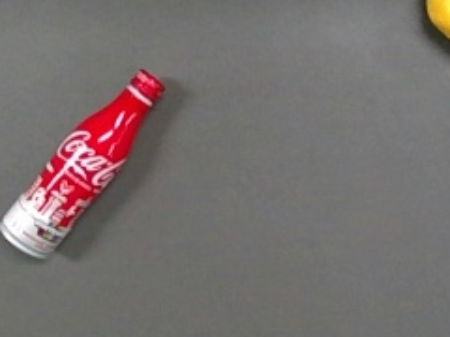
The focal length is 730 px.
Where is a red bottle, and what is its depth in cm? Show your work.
Location: (90, 154)
Edge pixels: (17, 248), (154, 77)
Apparent span = √((154 - 17)² + (248 - 77)²) = 219 px
Actual span ≈ 19.2 cm
Distance = focal length × actual span / apparent span = 730 × 19.2 / 219 = 64.0 cm
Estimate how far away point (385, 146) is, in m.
0.658
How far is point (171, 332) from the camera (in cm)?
67.7
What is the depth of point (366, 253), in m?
0.665
